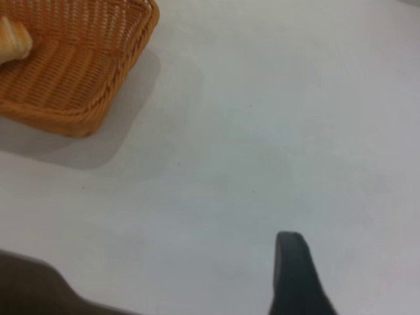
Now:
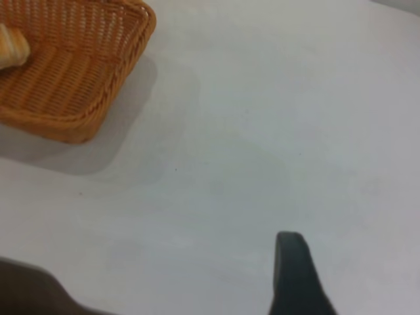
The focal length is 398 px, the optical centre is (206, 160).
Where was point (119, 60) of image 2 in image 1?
[122, 53]
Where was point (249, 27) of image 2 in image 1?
[253, 21]
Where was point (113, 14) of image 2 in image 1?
[116, 7]
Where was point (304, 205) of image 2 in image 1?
[308, 201]
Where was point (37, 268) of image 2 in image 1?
[40, 262]
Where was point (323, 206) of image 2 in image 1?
[326, 201]
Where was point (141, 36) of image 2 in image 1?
[144, 29]
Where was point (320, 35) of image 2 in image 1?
[325, 29]
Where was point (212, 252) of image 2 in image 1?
[214, 247]
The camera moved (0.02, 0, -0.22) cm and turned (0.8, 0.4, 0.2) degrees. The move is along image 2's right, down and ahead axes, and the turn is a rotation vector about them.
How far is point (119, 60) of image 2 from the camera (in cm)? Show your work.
Same point in image 1: (122, 53)
Lens distortion: small
Without the rotation = (122, 53) rotated by (-0.8, -0.4, -0.2) degrees = (119, 59)
Disparity in y = 59 − 60 = -1 px, too small to triangulate
Depth ≈ 52.1 cm
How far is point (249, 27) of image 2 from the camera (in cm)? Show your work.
Same point in image 1: (253, 21)
Lens distortion: small
Without the rotation = (253, 21) rotated by (-0.8, -0.4, -0.2) degrees = (249, 27)
Disparity in x = 249 − 249 = 0 px, too small to triangulate
Depth ≈ 60.9 cm
